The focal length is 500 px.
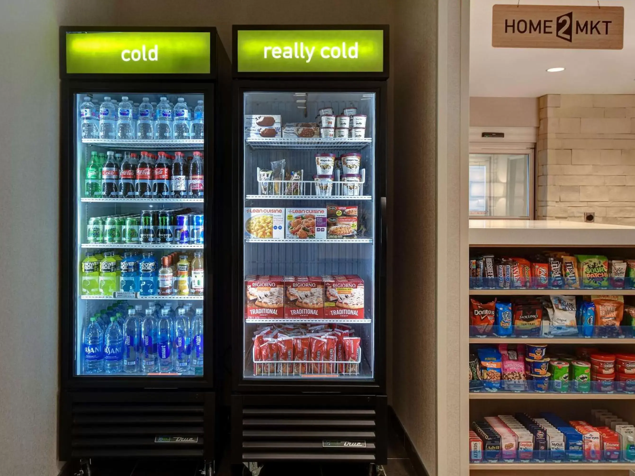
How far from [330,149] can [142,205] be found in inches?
44.6

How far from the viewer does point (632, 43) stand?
4.90m

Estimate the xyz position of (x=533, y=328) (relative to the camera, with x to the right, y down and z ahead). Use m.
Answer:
(1.09, 0.46, 2.48)

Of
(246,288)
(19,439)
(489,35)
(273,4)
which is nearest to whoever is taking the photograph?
(19,439)

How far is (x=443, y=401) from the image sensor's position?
2315mm

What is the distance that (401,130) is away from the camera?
306cm

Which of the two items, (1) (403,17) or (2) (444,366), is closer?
(2) (444,366)

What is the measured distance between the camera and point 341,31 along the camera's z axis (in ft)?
7.90

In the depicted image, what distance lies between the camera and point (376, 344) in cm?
246

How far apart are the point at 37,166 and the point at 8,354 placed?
830 millimetres

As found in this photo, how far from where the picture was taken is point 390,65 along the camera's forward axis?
339 centimetres

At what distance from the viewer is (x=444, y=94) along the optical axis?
225 centimetres

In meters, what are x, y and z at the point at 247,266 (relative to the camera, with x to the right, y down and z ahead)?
(-0.40, 0.16, 2.85)

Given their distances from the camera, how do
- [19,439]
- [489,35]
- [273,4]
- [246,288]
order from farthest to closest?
[489,35]
[273,4]
[246,288]
[19,439]

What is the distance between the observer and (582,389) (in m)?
2.45

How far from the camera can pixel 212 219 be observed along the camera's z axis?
2.48m

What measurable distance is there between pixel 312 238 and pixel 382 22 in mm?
1569

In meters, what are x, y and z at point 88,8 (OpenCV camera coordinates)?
(-1.27, -1.27, 2.81)

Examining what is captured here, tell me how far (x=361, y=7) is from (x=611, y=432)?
2817 mm

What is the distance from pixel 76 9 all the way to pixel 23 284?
4.87 feet

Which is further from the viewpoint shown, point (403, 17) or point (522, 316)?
point (403, 17)

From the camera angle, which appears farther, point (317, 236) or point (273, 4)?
point (273, 4)

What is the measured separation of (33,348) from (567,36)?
279 centimetres
